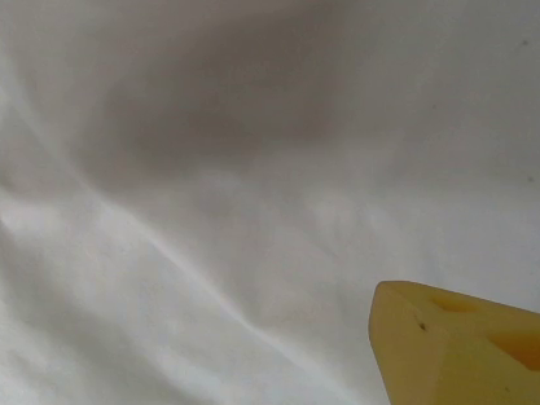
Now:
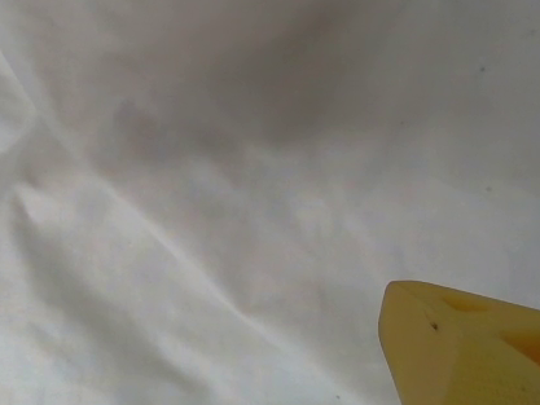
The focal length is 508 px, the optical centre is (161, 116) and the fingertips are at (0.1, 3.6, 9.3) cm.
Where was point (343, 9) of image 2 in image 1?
out of view
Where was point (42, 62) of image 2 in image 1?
[10, 38]
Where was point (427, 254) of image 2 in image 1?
[460, 255]
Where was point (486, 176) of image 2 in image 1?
[526, 168]
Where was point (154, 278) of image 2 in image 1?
[153, 290]
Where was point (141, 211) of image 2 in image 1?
[135, 214]
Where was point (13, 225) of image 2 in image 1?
out of view
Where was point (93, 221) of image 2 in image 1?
[79, 227]
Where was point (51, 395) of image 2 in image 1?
out of view
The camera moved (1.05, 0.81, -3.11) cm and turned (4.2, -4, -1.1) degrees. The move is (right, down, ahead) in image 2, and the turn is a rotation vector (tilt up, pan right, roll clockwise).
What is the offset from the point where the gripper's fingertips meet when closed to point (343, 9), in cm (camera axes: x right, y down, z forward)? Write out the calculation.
Same point in image 1: out of view, so can't triangulate
Estimated depth ≈ 19.7 cm
Right of the camera = (x - centre x) · depth / focal length = (343 - 161) · 19.7 / 508 = 7.1 cm
Down from the camera = (y - centre y) · depth / focal length = (9 - 116) · 19.7 / 508 = -4.1 cm
From the fingertips = (right, down, depth) - fingertips = (7.1, -4.1, 19.7) - (0.1, 3.6, 9.3) = (7.0, -7.7, 10.4) cm
Between the fingers? no
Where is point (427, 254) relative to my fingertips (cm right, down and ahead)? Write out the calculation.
Same point in image 1: (460, 255)
Lens distortion: small
With the camera's turn undone = (460, 255) rotated by (-4.2, 4, 1.1) degrees = (515, 310)
Shift in x = 515 - 427 = 88 px
Pixels from centre = 515 - 161 = 354 px
Depth = (focal length · move right - pixels from centre · move ahead) / shift = (508 · 1.05 - 354 · (-3.11)) / 88 = (533.4 - (-1100.94)) / 88 = 1634.34 / 88 = 18.6 cm
Right of the camera = (x - centre x) · depth / focal length = (427 - 161) · 18.6 / 508 = 9.7 cm
Down from the camera = (y - centre y) · depth / focal length = (254 - 116) · 18.6 / 508 = 5.1 cm
From the fingertips = (right, down, depth) - fingertips = (9.7, 5.1, 18.6) - (0.1, 3.6, 9.3) = (9.6, 1.5, 9.3) cm
Between the fingers? no
